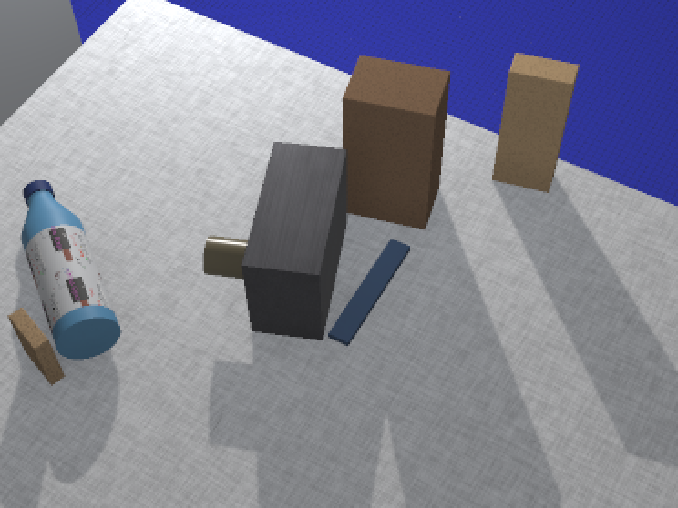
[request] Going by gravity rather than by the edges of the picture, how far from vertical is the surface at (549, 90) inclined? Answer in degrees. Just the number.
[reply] 1
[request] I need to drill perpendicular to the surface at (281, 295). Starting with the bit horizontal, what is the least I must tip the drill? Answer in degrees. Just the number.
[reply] 0
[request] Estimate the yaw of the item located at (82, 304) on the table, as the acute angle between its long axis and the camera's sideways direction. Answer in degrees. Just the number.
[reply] 67
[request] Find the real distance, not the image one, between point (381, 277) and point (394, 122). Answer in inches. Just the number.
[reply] 6.1
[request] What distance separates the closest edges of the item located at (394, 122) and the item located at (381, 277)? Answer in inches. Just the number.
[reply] 0.9
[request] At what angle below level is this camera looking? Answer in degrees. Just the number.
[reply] 53
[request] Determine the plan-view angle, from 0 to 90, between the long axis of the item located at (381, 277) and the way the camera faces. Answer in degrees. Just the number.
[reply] 30
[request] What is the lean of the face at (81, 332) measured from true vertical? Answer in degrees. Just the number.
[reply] 1
